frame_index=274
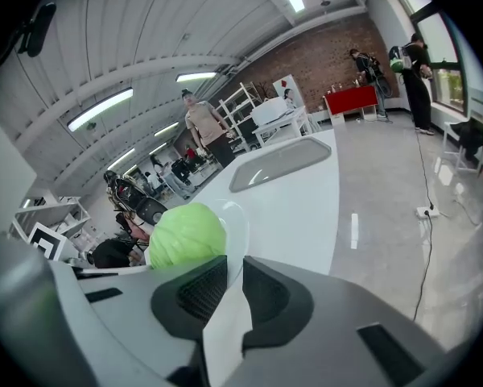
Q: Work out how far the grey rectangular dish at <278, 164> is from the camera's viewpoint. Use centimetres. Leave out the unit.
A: 40.7
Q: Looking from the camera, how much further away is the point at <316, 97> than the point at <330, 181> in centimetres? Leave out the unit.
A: 220.4
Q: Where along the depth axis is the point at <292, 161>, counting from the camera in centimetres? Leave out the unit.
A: 37.4
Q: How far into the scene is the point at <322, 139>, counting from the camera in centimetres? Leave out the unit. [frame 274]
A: 40.9
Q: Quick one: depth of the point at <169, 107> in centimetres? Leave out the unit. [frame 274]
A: 335.3
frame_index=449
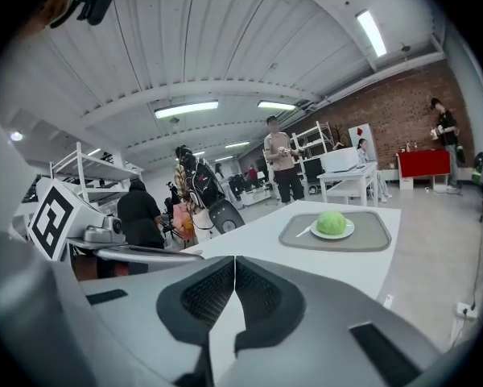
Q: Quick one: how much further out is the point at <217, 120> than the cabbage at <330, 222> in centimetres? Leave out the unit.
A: 301.3
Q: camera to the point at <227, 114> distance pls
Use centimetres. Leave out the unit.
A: 315.0
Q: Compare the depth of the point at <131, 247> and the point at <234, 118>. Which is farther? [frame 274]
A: point at <234, 118>
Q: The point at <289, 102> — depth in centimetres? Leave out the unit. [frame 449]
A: 313.4
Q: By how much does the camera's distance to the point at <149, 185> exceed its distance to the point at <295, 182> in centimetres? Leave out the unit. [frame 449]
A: 250.7
